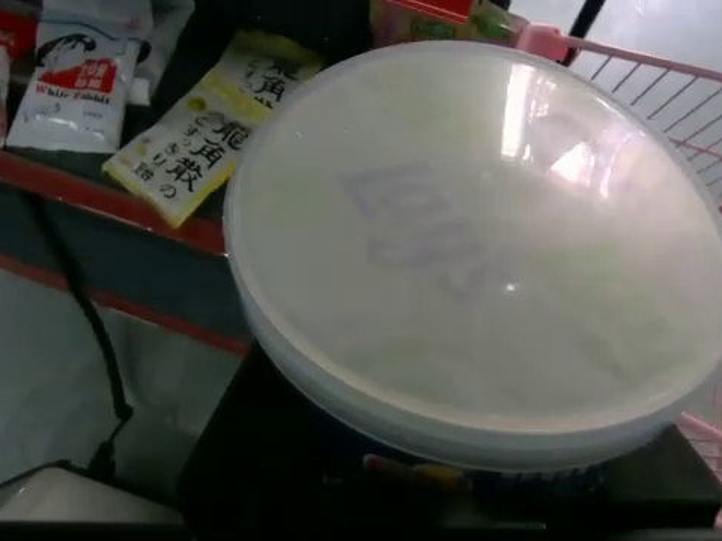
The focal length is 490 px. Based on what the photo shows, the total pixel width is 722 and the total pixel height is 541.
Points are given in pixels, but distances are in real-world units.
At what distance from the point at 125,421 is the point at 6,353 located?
0.945 ft

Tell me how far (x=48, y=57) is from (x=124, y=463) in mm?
737

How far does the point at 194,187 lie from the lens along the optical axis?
596 mm

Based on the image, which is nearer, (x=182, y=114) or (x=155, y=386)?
(x=182, y=114)

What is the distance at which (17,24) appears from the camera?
65.5 centimetres

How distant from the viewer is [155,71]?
674mm

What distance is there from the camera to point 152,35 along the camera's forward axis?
2.220 ft

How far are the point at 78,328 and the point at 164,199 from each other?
24.76 inches

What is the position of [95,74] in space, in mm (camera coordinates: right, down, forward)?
(-328, -243, 629)

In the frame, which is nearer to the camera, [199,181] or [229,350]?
[199,181]

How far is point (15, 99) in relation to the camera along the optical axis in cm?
64.6

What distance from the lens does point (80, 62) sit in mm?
632

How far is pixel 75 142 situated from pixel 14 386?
0.658m

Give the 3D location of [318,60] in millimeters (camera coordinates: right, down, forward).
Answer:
(-59, -290, 695)

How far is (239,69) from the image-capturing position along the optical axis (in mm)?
673

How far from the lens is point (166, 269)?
1004 mm

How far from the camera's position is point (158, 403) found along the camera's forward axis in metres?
1.023

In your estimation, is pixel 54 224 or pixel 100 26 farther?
pixel 54 224

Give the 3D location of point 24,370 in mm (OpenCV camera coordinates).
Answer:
(-681, 204, 1035)

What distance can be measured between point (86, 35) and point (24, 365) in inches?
28.13

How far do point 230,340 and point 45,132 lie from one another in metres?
0.478
